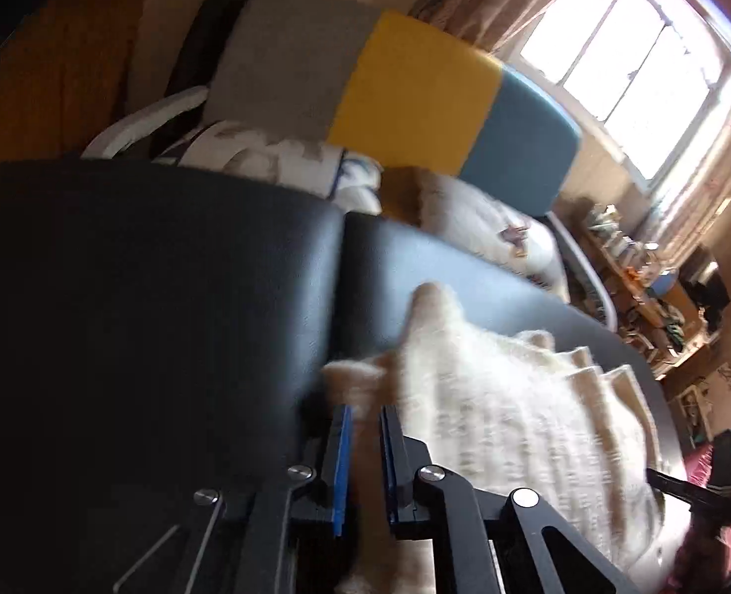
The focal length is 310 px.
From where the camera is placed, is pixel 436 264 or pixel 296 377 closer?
pixel 296 377

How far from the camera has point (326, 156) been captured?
1.892ft

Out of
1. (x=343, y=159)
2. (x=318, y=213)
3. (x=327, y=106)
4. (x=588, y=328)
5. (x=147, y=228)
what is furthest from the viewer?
(x=327, y=106)

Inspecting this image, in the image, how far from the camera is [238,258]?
0.21m

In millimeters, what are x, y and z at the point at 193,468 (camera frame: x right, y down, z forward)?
(-85, 81, 114)

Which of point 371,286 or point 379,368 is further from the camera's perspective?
point 371,286

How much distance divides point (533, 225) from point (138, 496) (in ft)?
3.17

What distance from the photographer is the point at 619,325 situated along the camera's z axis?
3.287ft

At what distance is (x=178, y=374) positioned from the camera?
14.2 cm

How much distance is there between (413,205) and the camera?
772mm

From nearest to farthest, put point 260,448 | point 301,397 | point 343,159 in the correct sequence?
1. point 260,448
2. point 301,397
3. point 343,159

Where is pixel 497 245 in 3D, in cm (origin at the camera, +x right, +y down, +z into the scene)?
(32.4, -13.3, 69.5)

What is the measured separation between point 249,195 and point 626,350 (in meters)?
0.70

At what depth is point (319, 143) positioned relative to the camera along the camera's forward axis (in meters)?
0.61

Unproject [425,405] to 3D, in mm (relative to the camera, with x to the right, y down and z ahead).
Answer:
(28, 49, 132)

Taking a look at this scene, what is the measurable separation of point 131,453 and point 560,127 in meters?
1.16

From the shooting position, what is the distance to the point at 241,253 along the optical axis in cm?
21.7

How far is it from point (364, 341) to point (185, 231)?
0.17 meters

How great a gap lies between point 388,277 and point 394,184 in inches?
24.45

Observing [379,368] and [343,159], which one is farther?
[343,159]

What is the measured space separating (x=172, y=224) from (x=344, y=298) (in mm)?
159

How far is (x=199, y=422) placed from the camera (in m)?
0.13

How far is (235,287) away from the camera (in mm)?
195
